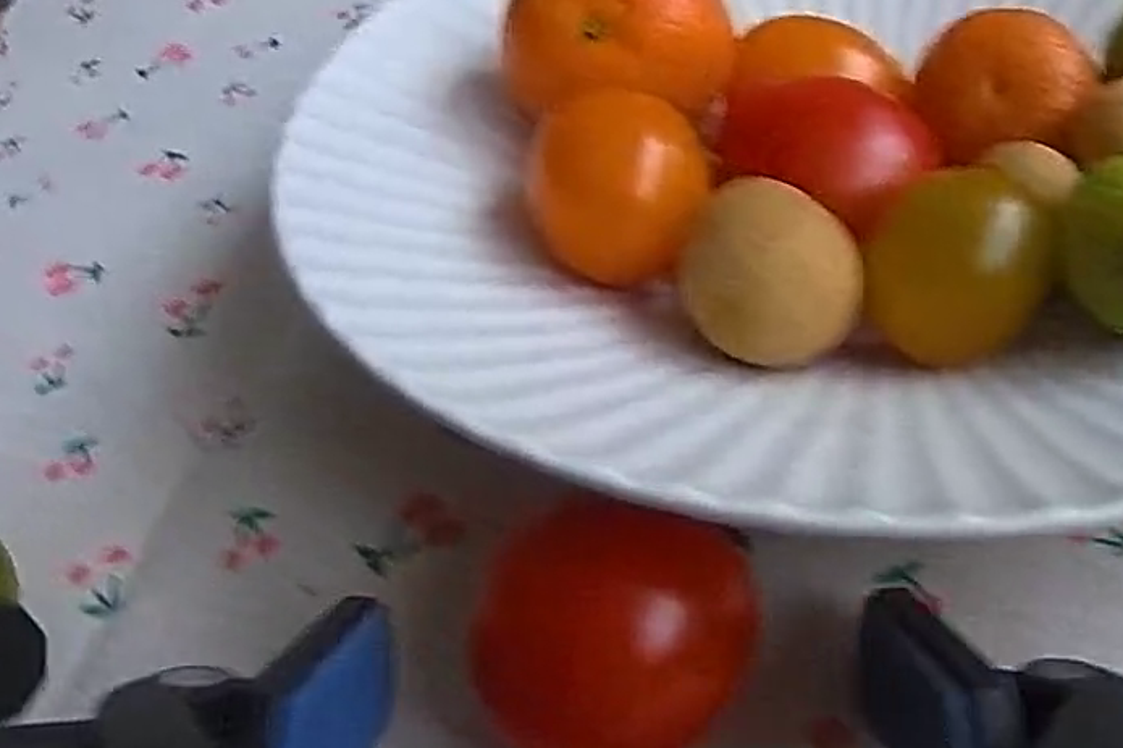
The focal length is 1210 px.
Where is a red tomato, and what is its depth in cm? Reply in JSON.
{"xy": [611, 635], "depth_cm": 13.9}
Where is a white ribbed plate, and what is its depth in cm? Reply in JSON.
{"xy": [469, 361], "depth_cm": 16.2}
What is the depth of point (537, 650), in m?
0.14
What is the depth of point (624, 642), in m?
0.14
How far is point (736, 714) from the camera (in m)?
0.16
